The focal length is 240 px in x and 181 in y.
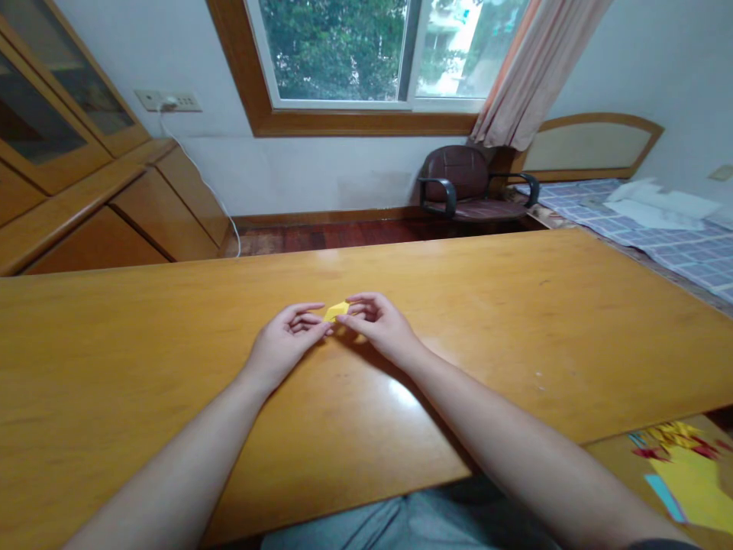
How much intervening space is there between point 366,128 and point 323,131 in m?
0.244

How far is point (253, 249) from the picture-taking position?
5.332 feet

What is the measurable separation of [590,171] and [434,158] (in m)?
1.148

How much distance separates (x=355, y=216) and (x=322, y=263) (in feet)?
4.910

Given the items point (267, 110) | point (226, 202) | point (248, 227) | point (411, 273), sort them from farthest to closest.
point (248, 227), point (226, 202), point (267, 110), point (411, 273)

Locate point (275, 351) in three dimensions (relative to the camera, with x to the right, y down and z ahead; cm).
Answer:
(-10.6, 11.9, 28.1)

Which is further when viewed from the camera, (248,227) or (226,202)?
(248,227)

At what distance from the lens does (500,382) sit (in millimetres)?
335

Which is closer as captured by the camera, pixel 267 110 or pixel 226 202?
pixel 267 110

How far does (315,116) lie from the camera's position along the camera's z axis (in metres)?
1.262

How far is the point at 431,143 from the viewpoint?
147.6 centimetres

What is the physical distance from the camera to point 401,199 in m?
1.773

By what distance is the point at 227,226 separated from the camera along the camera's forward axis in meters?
1.610

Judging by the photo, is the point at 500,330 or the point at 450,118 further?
the point at 450,118

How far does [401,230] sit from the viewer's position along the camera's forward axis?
1943mm

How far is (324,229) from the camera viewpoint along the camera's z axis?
173.8 centimetres

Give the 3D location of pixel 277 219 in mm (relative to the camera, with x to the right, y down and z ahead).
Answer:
(-664, -549, 1782)

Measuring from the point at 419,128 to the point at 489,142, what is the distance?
43.1cm

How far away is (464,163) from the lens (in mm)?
1481

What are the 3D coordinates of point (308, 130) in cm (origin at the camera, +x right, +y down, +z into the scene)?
(-32.1, -106.7, 132.2)

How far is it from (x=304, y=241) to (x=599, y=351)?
158.8 cm

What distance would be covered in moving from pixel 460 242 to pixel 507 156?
143.8cm

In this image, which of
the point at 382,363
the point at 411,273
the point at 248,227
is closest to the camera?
the point at 382,363
